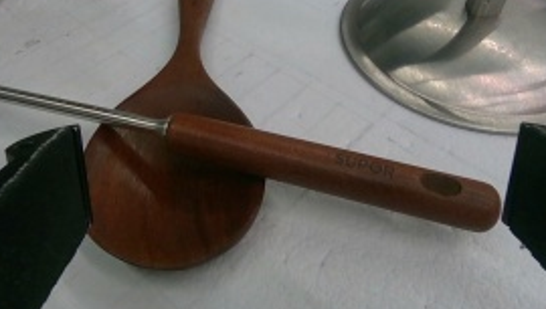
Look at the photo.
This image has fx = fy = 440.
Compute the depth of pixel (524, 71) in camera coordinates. about 225 mm
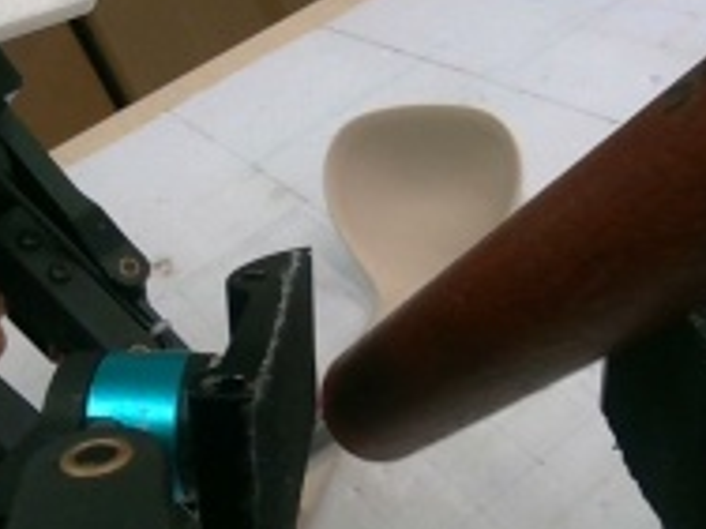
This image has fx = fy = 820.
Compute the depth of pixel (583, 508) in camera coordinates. about 232 mm
